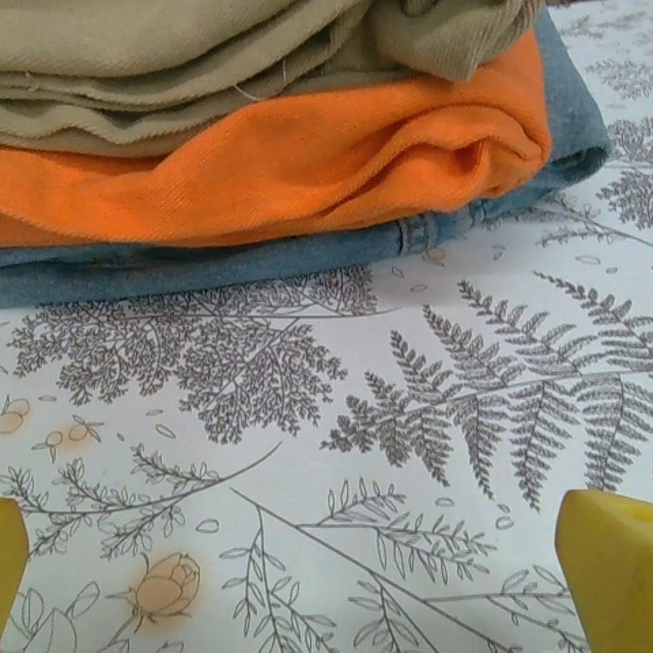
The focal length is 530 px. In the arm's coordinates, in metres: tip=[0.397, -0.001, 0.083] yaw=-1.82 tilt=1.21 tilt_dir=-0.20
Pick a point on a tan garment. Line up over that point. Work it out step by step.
Tan garment: at (110, 56)
Spot straight below the gripper: (320, 621)
Error right in the picture ≈ -0.050 m
Error up in the picture ≈ 0.140 m
Picture right, in the arm's axes = (cos(yaw), sin(yaw)) = (cos(-1.82), sin(-1.82)) = (-0.247, -0.969)
Picture up, in the arm's axes = (-sin(yaw), cos(yaw)) = (0.969, -0.247)
Move = error right × picture right + error up × picture up = -0.050 × (-0.247, -0.969) + 0.140 × (0.969, -0.247) = (0.148, 0.014) m
Goal = tip + move = (0.397, -0.001) + (0.148, 0.014) = (0.545, 0.013) m
Length of the move = √(0.148² + 0.014²) = 0.149 m
Lined up to begin with (within 0.02 m)? 0.149 ≥ 0.02, so no
